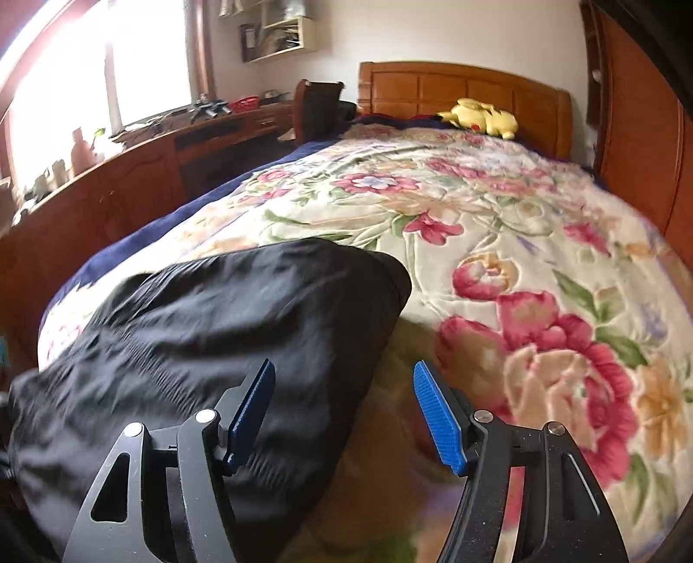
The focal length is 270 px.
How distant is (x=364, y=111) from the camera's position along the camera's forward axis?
4.841 ft

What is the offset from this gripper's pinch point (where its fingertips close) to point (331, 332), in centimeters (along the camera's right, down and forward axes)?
(-0.8, -1.6, 3.8)

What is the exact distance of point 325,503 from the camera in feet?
0.51

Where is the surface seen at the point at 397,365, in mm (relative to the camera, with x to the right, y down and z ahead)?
(53, 63, 253)

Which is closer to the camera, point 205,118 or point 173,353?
point 173,353

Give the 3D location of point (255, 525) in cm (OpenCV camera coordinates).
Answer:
(-4.4, 11.5, 9.7)

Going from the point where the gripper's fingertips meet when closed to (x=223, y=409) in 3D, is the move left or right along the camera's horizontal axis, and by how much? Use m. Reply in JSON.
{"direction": "left", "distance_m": 0.041}

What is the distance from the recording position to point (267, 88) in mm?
1600

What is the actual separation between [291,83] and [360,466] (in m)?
2.24

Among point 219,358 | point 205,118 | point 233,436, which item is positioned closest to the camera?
point 233,436

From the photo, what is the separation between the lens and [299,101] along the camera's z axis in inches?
42.87

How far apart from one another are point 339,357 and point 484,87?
72.95 inches

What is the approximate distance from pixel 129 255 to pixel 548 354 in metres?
0.76

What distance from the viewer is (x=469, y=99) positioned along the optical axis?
1.18 m

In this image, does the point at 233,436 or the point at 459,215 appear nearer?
the point at 233,436

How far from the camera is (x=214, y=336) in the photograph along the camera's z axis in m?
0.16

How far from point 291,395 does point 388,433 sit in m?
0.10

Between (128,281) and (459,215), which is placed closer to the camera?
(128,281)

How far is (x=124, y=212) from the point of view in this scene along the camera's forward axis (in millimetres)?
843

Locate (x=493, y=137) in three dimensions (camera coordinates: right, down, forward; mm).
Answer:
(842, -902, 1150)

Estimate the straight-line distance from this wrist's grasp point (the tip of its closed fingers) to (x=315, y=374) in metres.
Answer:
0.03

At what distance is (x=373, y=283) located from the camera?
8.34 inches

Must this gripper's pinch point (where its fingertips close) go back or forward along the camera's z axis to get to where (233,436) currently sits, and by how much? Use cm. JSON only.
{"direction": "back", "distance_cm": 6.1}

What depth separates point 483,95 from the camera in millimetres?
1143

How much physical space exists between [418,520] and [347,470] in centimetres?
6.7

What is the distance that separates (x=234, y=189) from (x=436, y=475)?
0.80m

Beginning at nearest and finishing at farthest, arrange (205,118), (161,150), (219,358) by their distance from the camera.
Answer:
(219,358)
(161,150)
(205,118)
